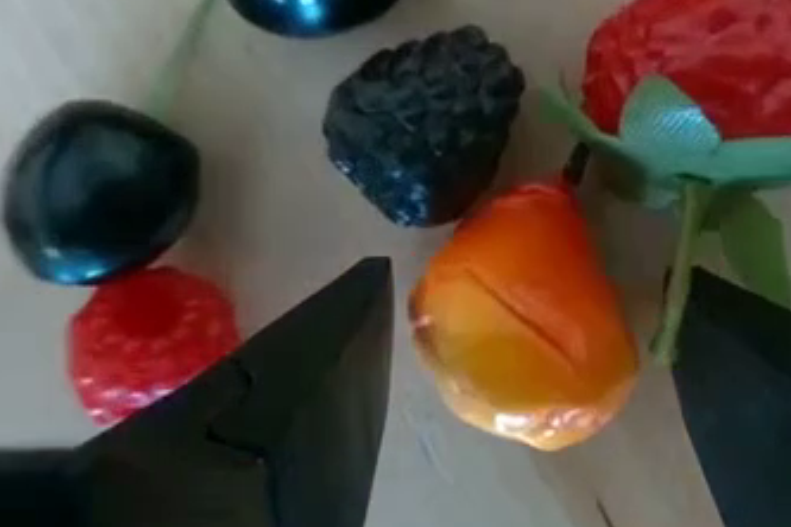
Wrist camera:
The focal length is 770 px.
Operator: To keep the small orange fruit near (x=519, y=340) from colliding with the leafy strawberry near (x=730, y=39), which sideways direction in the image should it not be moved, left or right?
Robot: Right
Operator: Which side edge, right or left, could the small orange fruit near (x=519, y=340) reach with the shorter sideways trip?
Robot: Right
Operator: If some code reports x(the leafy strawberry near (x=730, y=39)) > x(the blackberry near (x=424, y=122)) for this photo, which way across the image, right or left, does its x-axis run?
Robot: Right
Operator: If a level laser beam moves upward across the image from its bottom, which of the small orange fruit near (x=519, y=340) or the leafy strawberry near (x=730, y=39) does it cross first?
Robot: The small orange fruit
